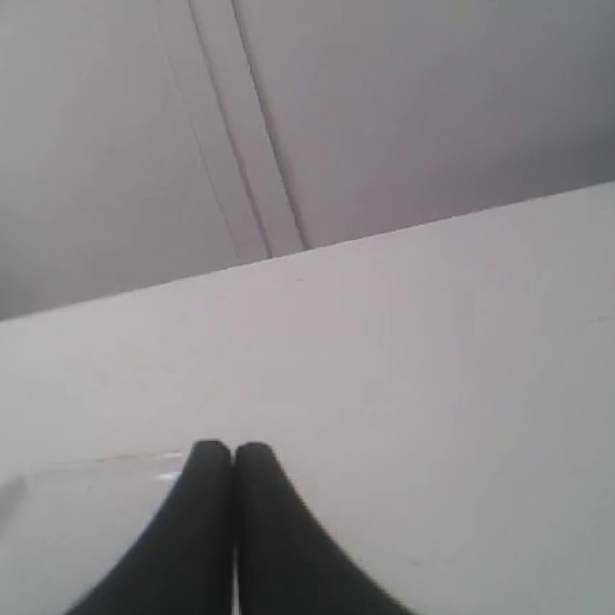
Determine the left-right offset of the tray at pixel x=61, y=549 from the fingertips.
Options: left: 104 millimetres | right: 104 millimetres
left: 104 millimetres
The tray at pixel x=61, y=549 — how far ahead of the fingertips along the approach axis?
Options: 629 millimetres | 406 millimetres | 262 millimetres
262 millimetres
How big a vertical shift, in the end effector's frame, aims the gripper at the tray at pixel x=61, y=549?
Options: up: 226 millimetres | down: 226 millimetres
down: 226 millimetres
